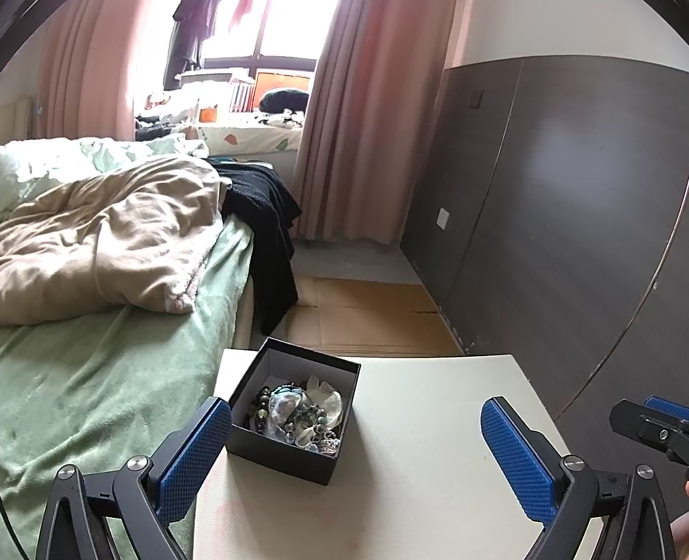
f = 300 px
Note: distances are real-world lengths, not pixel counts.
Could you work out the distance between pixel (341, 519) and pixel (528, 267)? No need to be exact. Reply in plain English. Pixel (341, 519) and pixel (528, 267) sit about 87 cm from each other.
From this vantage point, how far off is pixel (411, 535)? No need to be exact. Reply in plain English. Pixel (411, 535) lies at roughly 19 cm from the camera.
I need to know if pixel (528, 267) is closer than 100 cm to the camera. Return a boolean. True
